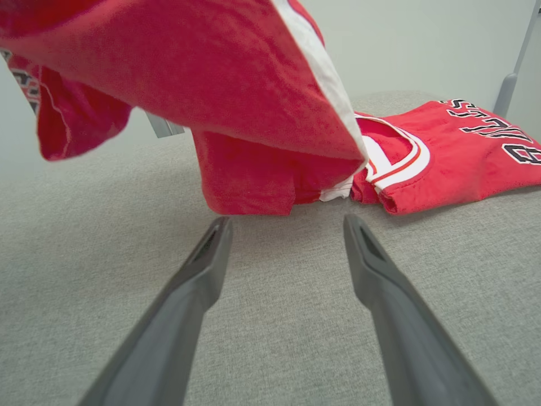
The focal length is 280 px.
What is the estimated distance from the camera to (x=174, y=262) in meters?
0.23

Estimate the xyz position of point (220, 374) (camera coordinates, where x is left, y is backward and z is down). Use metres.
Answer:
(0.031, -0.170, 0.105)

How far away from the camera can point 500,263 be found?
194 mm

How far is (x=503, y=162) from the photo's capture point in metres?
0.24

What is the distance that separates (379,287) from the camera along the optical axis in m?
0.08

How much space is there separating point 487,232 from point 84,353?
309mm

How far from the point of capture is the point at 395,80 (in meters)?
0.74

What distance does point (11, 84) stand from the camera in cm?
63.0

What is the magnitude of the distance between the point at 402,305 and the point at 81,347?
217 mm

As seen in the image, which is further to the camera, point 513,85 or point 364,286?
point 513,85

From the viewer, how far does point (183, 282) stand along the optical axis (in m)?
0.08

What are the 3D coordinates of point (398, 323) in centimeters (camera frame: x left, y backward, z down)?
(-3.2, -6.8, 3.0)

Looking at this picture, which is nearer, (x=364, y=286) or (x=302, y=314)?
(x=364, y=286)

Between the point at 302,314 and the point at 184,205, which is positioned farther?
the point at 184,205

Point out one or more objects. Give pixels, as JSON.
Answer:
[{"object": "garment", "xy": [187, 79]}]

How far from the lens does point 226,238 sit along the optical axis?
98mm

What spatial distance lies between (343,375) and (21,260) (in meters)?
0.30

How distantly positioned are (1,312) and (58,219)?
0.354 feet
